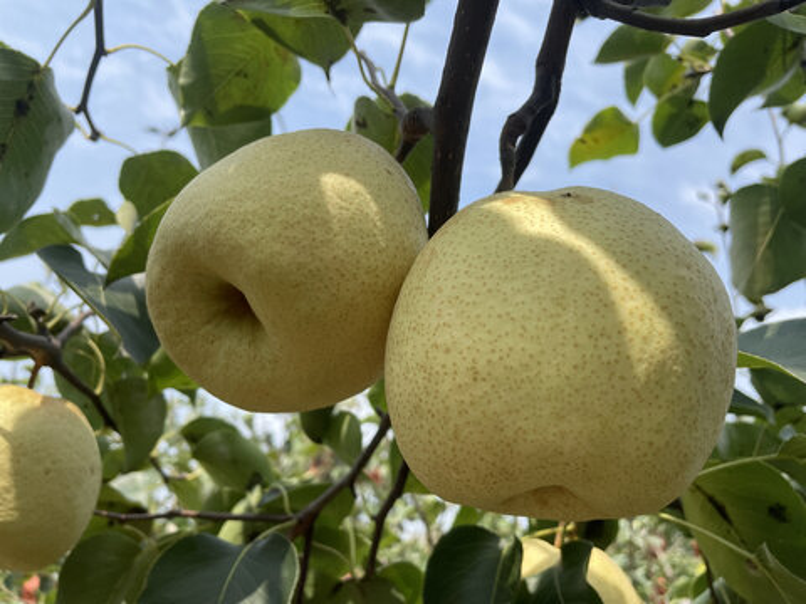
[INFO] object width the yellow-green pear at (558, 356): 9 centimetres.
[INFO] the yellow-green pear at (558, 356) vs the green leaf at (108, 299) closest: The yellow-green pear.
